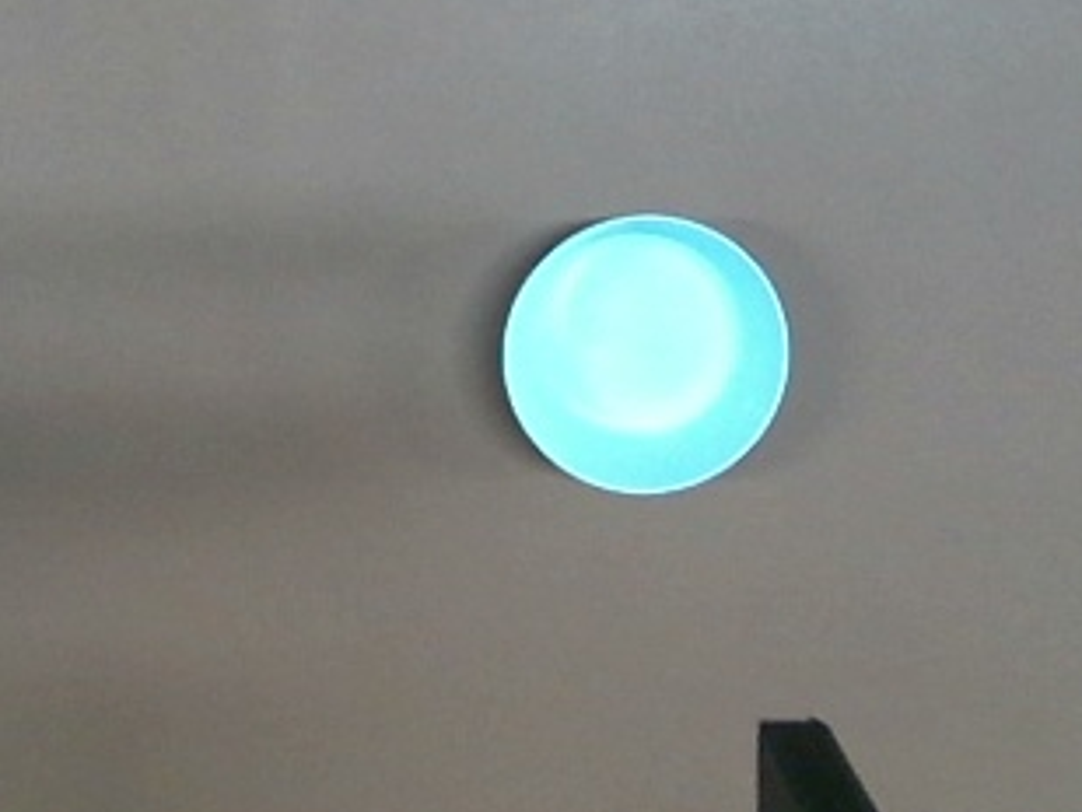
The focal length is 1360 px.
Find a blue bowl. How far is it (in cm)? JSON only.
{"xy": [649, 355], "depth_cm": 60.6}
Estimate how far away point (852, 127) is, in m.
0.602
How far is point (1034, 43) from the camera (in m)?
0.594
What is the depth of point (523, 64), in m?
0.604
